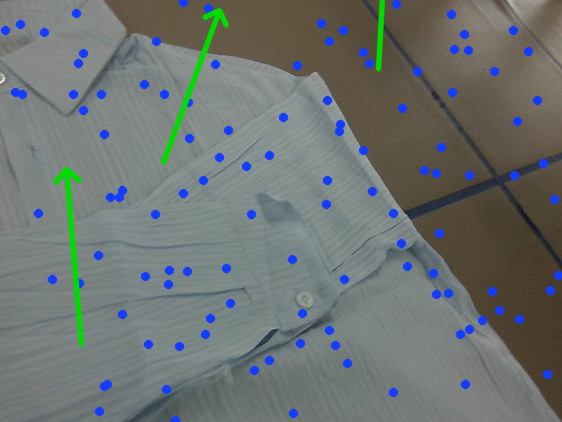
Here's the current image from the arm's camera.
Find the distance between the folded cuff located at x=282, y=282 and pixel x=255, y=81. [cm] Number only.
20.8
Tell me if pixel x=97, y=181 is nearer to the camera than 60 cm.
Yes
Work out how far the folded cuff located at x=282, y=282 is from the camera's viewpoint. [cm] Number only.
29.0
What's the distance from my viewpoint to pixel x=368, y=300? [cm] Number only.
31.6
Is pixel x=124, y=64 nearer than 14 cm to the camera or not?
No
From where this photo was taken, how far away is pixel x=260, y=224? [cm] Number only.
31.2
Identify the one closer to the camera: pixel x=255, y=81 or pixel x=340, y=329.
pixel x=340, y=329
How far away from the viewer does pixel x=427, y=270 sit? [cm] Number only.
35.1
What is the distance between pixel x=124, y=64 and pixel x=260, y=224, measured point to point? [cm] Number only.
18.0
